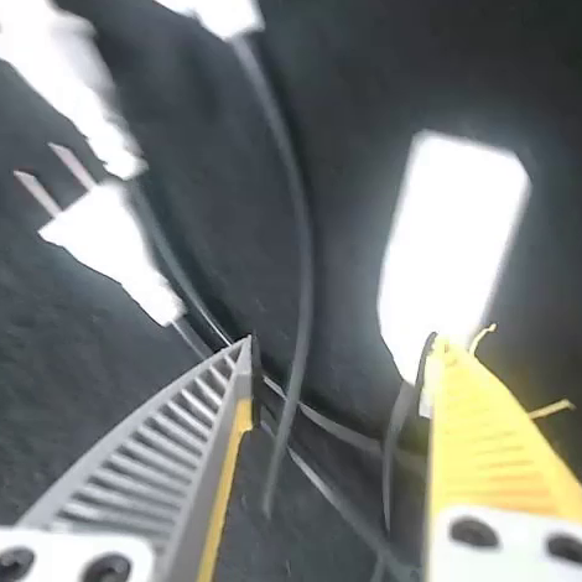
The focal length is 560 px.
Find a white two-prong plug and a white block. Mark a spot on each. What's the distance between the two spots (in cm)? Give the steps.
White two-prong plug: pixel (103, 235), depth ≈ 14.7 cm
White block: pixel (447, 240), depth ≈ 14.8 cm
Difference across the image ≈ 9.0 cm
Depth difference = 14.8 - 14.7 = 0.1 cm
Total distance = √(difference across the image² + depth difference²) = √(9.0² + 0.1²) = 9.0 cm
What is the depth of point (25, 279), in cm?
16.6
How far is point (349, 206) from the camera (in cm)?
15.1
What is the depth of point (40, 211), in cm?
16.0
